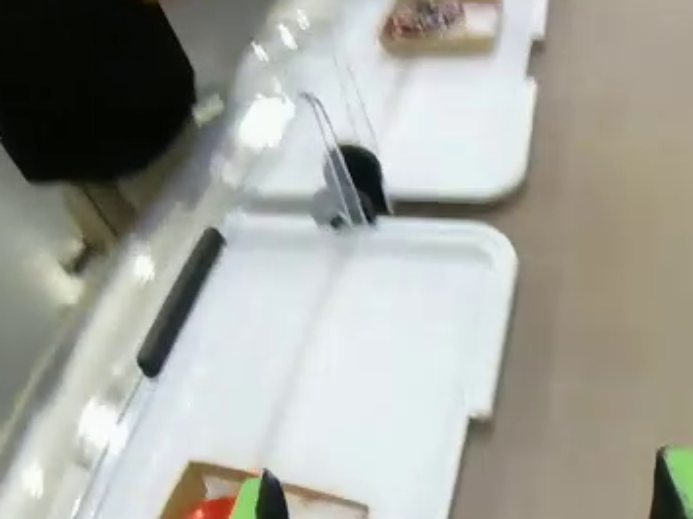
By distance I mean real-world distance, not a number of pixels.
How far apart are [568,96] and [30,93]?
729 mm

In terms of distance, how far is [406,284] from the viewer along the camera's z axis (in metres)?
0.592

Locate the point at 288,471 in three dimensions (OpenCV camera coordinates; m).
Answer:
(-0.043, 0.153, 0.500)

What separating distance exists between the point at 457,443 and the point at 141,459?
0.250 m

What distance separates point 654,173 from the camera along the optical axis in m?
0.624

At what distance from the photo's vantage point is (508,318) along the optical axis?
1.818 feet

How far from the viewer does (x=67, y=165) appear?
1057 mm

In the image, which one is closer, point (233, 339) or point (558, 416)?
point (558, 416)

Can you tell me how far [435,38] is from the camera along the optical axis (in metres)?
0.804

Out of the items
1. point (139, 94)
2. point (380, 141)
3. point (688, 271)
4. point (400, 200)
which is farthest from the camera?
point (139, 94)

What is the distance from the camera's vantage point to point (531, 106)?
2.263 feet

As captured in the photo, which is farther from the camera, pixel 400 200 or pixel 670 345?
pixel 400 200

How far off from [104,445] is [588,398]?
33.8 centimetres

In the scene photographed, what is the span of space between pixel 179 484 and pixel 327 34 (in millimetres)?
371

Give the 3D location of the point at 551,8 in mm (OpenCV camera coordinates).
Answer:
(262, -329, 861)

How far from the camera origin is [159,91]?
1046 mm

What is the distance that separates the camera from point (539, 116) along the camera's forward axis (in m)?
0.716

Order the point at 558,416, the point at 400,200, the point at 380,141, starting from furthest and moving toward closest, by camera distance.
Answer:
the point at 380,141 > the point at 400,200 > the point at 558,416

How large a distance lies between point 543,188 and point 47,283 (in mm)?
1923

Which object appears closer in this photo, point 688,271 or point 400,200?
point 688,271

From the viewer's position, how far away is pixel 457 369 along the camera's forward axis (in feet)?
1.723

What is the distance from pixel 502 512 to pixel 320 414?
15.7cm

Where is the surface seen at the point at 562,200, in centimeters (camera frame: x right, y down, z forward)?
(19.7, -5.4, 62.7)
